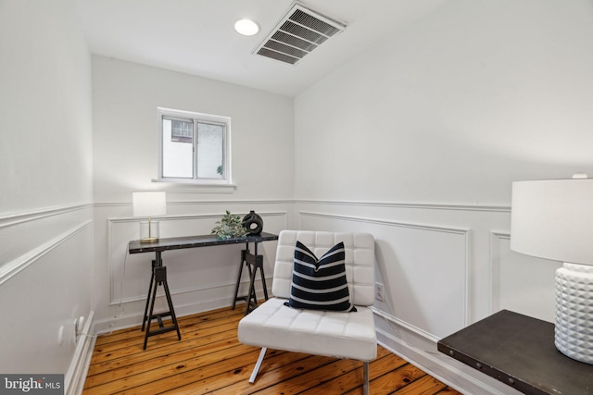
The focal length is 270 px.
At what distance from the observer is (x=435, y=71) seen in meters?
1.84

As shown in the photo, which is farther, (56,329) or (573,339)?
(56,329)

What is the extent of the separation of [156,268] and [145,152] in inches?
44.2

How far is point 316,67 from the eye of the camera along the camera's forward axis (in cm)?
268

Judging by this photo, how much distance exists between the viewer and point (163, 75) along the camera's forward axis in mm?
2693

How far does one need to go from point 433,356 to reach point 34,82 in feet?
8.43

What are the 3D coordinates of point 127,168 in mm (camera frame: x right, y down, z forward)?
(-1573, -267, 2541)

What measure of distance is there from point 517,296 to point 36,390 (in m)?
2.15

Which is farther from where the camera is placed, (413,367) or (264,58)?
(264,58)

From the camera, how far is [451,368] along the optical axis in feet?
5.61

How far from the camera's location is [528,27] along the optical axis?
55.1 inches

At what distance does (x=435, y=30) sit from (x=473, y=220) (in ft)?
4.23

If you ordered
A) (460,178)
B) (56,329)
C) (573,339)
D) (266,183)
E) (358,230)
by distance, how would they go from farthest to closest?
(266,183)
(358,230)
(460,178)
(56,329)
(573,339)

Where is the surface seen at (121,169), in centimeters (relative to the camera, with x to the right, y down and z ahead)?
(-161, -26, 252)

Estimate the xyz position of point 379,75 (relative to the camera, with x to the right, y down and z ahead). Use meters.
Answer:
(0.68, -1.00, 2.24)

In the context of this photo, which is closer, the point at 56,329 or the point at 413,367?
the point at 56,329

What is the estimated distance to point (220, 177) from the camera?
3.11m

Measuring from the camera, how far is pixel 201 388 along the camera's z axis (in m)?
1.71

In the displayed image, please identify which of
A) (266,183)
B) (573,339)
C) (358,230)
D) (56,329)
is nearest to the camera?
(573,339)

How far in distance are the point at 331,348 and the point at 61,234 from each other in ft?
5.02

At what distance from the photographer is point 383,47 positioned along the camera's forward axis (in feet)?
7.23

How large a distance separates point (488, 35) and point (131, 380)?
3042 mm

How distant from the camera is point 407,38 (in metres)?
2.02
